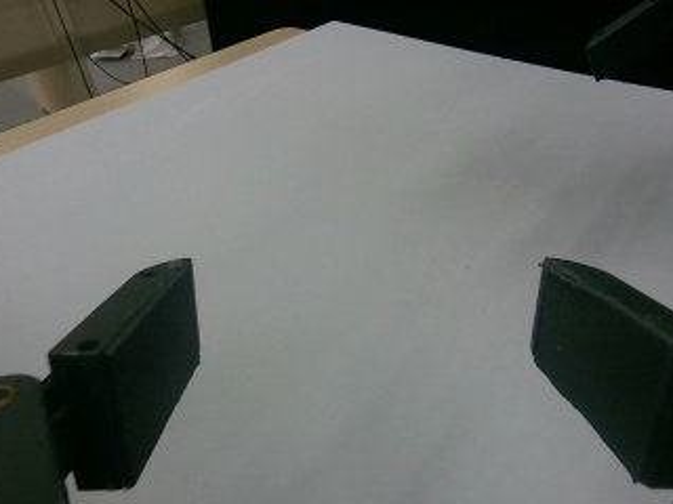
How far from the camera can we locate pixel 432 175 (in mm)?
352

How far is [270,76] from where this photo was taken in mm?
490

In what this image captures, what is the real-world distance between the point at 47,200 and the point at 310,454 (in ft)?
0.891

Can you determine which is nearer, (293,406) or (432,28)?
(293,406)

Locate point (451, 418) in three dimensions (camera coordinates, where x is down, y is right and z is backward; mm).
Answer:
(75, 52, -206)

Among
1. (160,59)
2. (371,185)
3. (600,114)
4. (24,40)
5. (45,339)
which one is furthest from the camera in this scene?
(160,59)

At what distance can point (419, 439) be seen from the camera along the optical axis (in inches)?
7.80

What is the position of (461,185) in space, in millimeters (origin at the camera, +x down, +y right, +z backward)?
(-49, 93, -341)

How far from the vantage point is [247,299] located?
0.850 ft

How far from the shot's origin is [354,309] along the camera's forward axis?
0.253 metres

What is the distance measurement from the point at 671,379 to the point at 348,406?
16.0 cm

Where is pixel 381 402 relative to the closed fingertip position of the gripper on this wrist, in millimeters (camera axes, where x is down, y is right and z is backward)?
(62, 13, -98)

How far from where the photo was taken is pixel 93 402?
67 mm

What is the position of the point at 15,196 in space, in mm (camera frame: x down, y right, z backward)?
(-41, -238, -333)

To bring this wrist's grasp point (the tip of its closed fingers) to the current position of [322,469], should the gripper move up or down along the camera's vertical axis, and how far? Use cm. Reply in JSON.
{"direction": "down", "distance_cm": 8.3}

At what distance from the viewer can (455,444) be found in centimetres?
19.7

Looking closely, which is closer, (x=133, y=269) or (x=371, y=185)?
(x=133, y=269)

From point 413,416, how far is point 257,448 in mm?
70

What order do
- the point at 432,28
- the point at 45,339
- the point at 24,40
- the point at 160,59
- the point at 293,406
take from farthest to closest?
the point at 160,59 > the point at 24,40 > the point at 432,28 > the point at 45,339 > the point at 293,406

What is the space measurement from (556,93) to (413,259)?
0.301 m

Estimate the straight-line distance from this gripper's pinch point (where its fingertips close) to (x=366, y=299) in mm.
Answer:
146

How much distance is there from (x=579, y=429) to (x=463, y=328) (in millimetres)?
69

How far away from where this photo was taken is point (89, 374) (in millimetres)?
65

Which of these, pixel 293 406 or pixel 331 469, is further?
pixel 293 406

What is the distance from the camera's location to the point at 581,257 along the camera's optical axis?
0.283 meters

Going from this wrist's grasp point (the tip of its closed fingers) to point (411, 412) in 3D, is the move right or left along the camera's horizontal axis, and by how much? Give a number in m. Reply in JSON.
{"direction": "right", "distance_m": 0.026}

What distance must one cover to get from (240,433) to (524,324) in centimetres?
15.5
